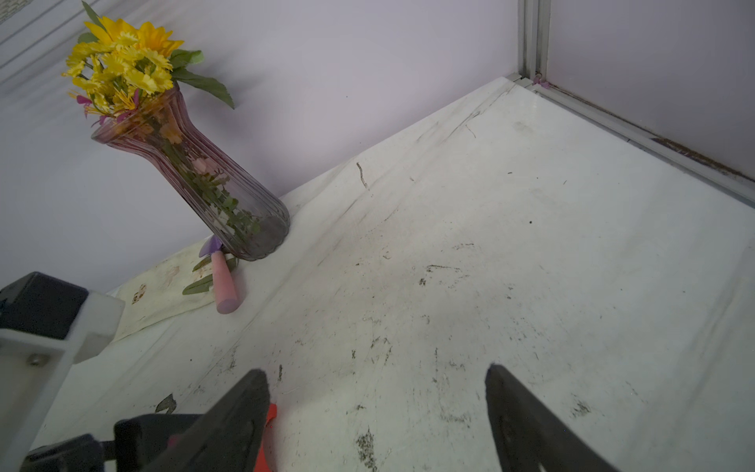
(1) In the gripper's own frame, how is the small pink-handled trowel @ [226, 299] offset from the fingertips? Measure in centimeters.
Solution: Left: 18.6 cm, down: 14.4 cm and forward: 20.7 cm
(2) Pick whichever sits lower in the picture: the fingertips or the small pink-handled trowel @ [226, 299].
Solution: The fingertips
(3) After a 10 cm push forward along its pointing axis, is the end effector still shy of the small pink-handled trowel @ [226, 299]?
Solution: Yes
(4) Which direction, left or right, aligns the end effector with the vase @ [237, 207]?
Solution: Left
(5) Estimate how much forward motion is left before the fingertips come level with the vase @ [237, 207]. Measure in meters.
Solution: Approximately 0.264 m
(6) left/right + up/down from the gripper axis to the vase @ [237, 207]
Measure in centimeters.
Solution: Left: 17.5 cm and down: 4.8 cm
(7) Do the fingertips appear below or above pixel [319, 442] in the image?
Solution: Above
